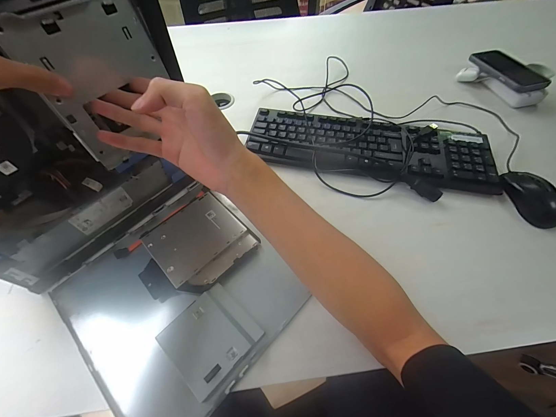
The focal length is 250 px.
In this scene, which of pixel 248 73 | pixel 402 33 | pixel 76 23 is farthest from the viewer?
pixel 402 33

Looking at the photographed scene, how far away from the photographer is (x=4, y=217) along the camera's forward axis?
336mm

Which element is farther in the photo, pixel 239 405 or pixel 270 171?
pixel 239 405

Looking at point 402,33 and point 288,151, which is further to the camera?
point 402,33

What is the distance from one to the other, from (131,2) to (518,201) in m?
0.59

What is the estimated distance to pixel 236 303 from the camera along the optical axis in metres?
0.33

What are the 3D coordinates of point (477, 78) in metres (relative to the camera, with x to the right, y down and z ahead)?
(0.469, -0.305, 0.599)

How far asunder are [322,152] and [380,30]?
26.24 inches

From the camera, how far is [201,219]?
394 mm

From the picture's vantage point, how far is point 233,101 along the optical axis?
595mm

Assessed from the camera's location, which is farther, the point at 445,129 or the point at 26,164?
the point at 445,129

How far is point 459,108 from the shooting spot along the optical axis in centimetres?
55.6

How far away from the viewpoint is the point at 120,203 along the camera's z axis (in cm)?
38.0

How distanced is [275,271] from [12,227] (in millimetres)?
364

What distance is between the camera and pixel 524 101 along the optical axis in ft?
1.77

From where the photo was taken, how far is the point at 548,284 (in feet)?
2.09

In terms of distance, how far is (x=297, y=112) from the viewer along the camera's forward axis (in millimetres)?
522

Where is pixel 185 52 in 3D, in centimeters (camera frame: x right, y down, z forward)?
(-24.8, -41.5, 67.1)

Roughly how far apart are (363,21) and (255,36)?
386 millimetres

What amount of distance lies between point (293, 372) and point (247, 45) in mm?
821

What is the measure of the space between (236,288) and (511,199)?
1.512ft

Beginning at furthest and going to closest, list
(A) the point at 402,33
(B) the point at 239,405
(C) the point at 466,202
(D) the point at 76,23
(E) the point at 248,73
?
(A) the point at 402,33
(E) the point at 248,73
(B) the point at 239,405
(C) the point at 466,202
(D) the point at 76,23

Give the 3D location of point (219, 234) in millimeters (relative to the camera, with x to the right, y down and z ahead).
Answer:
(-89, 39, 382)
